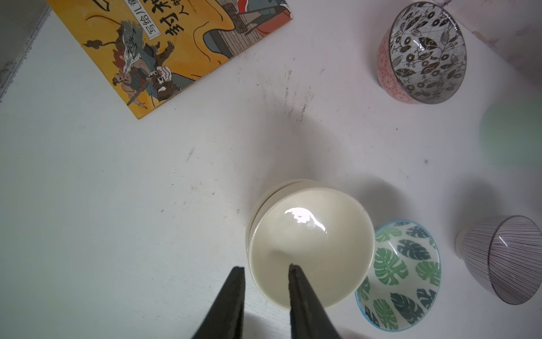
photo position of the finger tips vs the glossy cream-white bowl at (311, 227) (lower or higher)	lower
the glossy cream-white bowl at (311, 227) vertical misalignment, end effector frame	down by 67 mm
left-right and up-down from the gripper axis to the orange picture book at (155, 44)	left by 126 mm; up by 107 mm
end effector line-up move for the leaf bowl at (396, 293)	right by 172 mm; down by 168 mm
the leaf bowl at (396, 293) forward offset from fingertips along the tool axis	93 mm
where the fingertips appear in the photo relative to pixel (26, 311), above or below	above
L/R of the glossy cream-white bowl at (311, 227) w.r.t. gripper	right
